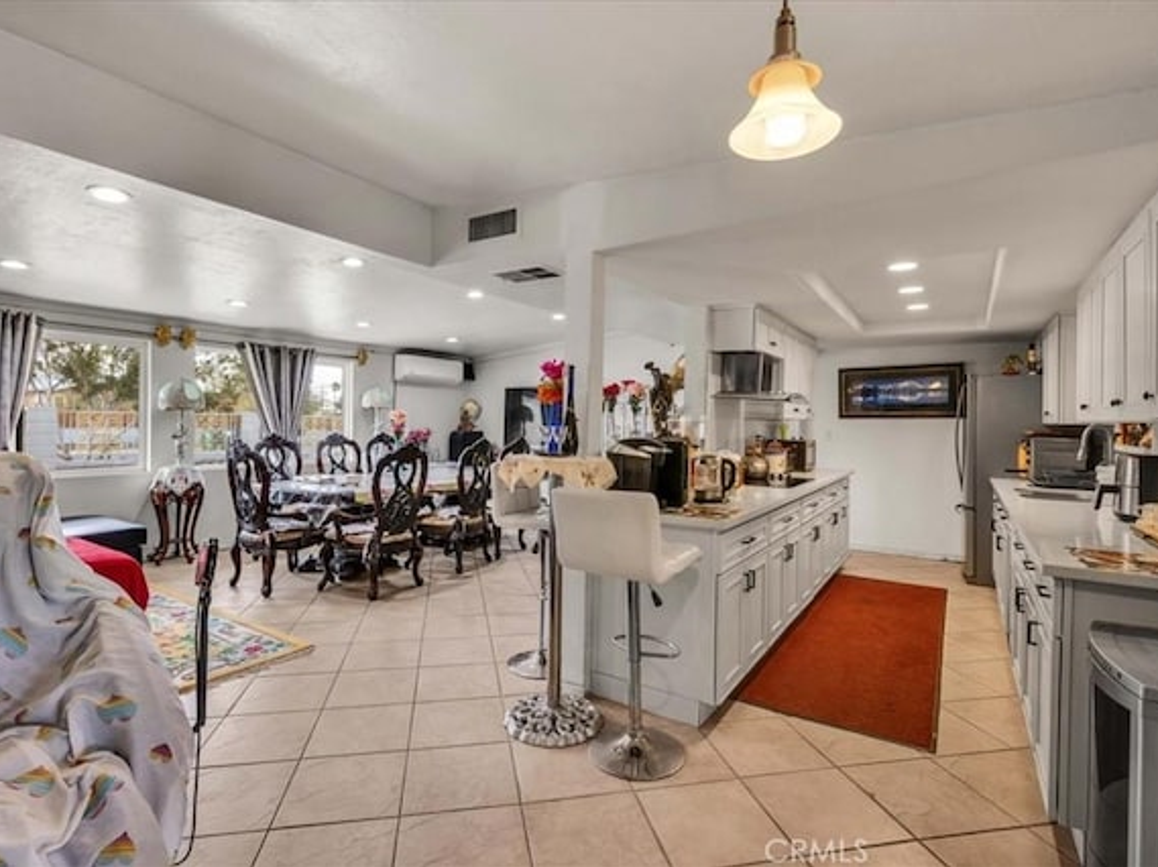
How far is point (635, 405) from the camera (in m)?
3.39
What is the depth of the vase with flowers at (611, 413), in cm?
343.4
